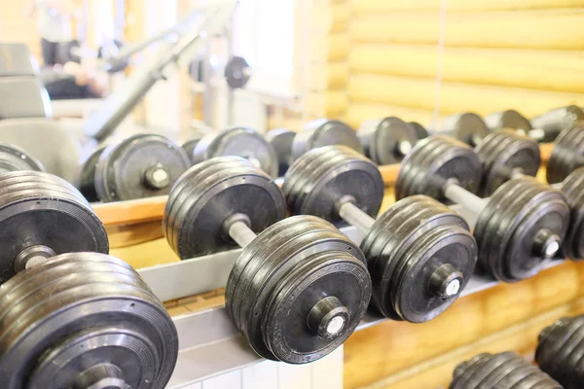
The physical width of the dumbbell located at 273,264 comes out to 0.19 m.
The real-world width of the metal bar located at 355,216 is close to 0.03 m.
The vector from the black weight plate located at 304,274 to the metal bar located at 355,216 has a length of 0.37 m.
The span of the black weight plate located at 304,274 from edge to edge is 0.22 m.
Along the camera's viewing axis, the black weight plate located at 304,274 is 1.25 m out.
